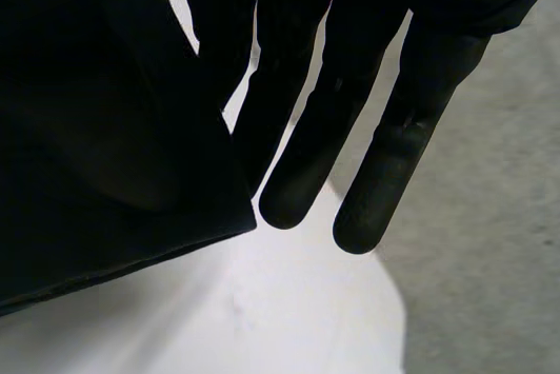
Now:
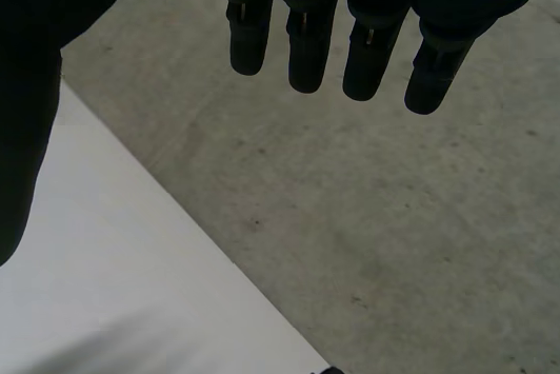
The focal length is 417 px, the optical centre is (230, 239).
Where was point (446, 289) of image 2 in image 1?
[498, 143]
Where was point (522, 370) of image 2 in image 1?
[548, 242]
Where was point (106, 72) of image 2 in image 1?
out of view
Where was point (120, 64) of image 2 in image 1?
out of view
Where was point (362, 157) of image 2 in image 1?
out of view
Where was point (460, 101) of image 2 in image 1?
out of view
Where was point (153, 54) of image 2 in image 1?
out of view
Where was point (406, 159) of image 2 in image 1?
out of view
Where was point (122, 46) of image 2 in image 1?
out of view
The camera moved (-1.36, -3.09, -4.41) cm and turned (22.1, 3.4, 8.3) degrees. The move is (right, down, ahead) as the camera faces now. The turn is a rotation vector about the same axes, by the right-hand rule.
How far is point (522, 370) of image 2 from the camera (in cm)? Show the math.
Match in image 1: (548, 242)
Lens distortion: too large to triangulate
Depth ~ 59.6 cm
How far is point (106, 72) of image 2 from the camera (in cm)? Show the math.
Match in image 1: out of view, so can't triangulate
Depth ~ 75.5 cm
